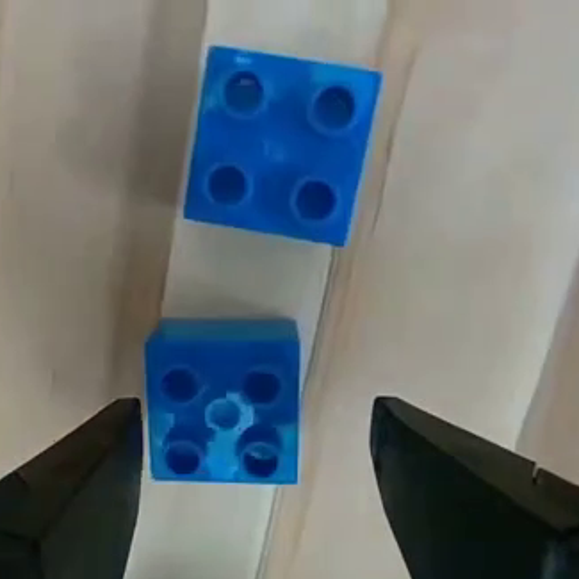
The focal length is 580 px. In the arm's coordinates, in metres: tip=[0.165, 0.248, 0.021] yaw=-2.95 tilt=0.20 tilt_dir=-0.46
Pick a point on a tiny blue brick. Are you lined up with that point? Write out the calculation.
Tiny blue brick: pixel (225, 401)
Going straight down, the gripper lands at: (268, 407)
Error right in the picture ~ -0.008 m
Error up in the picture ~ 0.001 m
Picture right, in the arm's axes = (cos(yaw), sin(yaw)) = (cos(-2.95), sin(-2.95)) = (-0.982, -0.190)
Picture up, in the arm's axes = (-sin(yaw), cos(yaw)) = (0.190, -0.982)
Move = error right * picture right + error up * picture up = -0.008 * (-0.982, -0.190) + 0.001 * (0.190, -0.982) = (0.008, 0.001) m
Target = tip + move = (0.165, 0.248) + (0.008, 0.001) = (0.173, 0.249) m
Length of the move = sqrt(0.008**2 + 0.001**2) = 0.008 m
Lined up (within 0.02 m)? 0.008 < 0.02, so yes
